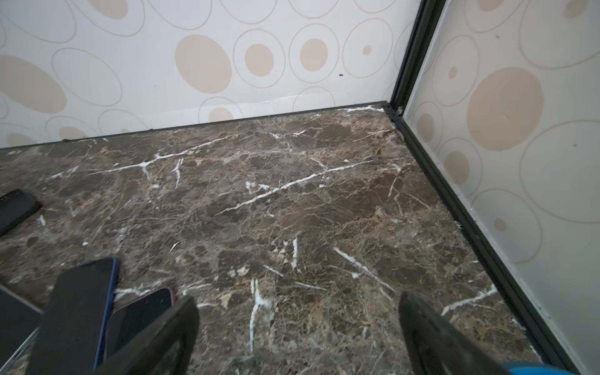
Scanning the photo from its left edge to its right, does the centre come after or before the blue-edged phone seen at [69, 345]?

after

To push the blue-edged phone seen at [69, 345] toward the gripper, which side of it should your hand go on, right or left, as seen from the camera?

left

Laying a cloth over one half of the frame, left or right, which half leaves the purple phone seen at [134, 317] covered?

left

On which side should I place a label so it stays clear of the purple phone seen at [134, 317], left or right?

right

